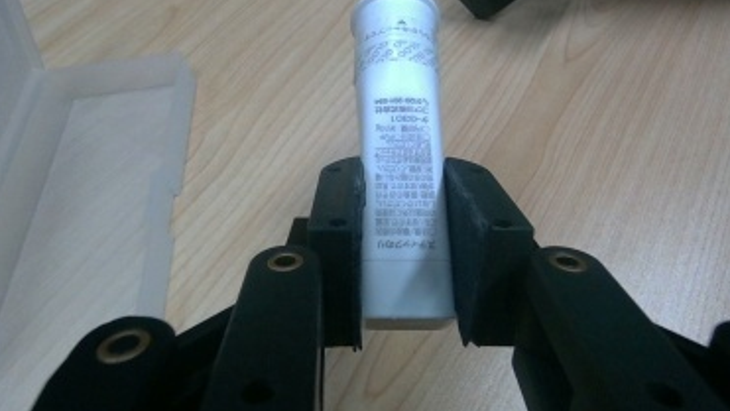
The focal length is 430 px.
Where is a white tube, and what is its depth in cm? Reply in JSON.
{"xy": [398, 130], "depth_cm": 10.5}
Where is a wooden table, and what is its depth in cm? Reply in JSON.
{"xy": [634, 130], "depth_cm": 19.3}
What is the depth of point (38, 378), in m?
0.155
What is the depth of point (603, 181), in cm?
18.0
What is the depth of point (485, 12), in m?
0.231
